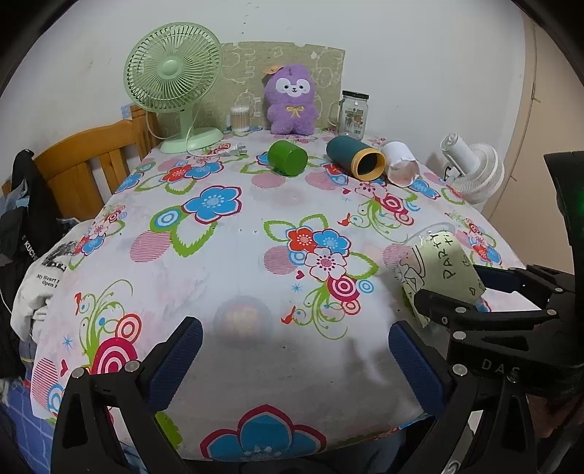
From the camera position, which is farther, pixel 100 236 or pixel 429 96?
pixel 429 96

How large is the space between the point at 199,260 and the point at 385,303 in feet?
0.60

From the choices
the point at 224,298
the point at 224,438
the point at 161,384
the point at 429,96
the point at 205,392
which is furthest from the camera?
the point at 429,96

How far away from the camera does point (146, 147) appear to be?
50.6 cm

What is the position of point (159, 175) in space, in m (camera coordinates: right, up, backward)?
(-0.259, 0.153, -0.356)

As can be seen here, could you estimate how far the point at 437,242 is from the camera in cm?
15.0

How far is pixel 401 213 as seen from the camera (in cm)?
29.3

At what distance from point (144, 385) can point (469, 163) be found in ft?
3.14

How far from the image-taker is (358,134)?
0.53 meters

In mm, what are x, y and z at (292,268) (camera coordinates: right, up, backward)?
(-1, -13, -212)

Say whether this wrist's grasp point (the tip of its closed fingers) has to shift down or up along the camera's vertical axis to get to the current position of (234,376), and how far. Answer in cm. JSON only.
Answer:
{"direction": "down", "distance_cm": 5.1}

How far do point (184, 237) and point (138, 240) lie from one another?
0.07m

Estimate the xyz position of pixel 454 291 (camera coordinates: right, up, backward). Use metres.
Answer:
(0.116, -0.027, -0.131)

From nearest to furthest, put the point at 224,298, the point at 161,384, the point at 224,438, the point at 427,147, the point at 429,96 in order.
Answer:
1. the point at 161,384
2. the point at 224,438
3. the point at 224,298
4. the point at 429,96
5. the point at 427,147

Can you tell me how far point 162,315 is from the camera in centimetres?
16.5

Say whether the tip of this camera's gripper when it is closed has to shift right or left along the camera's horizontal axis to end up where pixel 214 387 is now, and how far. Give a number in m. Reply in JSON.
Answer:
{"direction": "left", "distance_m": 0.055}

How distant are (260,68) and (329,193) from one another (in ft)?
1.60

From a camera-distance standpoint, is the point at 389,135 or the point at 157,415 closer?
the point at 157,415

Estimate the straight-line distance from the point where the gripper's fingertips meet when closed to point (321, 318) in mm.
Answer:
53

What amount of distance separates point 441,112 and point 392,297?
899mm

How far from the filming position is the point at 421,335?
0.535ft

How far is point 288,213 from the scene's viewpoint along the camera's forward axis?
0.28m

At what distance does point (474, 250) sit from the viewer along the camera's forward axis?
0.820 feet

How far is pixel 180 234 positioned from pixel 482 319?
28.5 centimetres

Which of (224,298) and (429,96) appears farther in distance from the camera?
(429,96)

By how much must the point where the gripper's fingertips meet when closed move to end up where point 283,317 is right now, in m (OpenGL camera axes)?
(-0.008, -0.016, -0.044)

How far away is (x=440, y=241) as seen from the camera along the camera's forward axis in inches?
5.89
